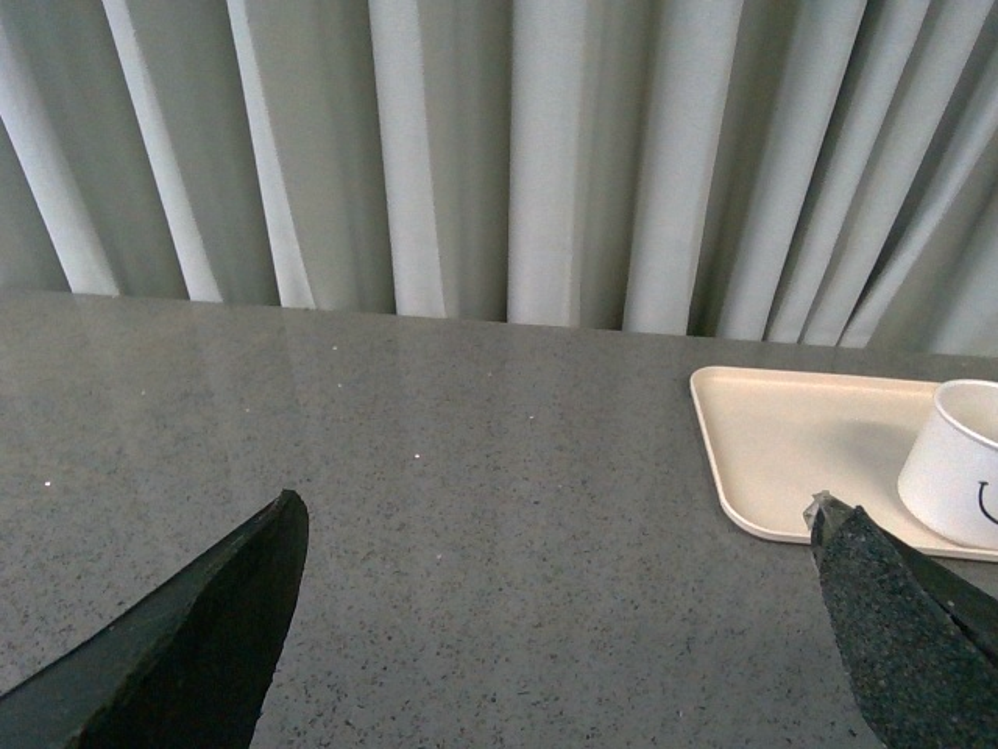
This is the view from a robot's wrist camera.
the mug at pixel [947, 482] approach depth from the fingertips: 23.5 centimetres
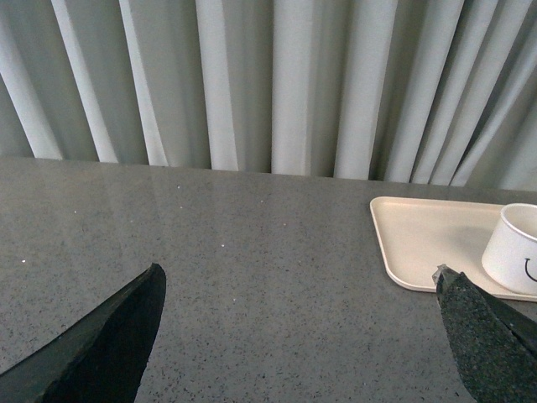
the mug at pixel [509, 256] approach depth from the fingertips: 23.5 centimetres
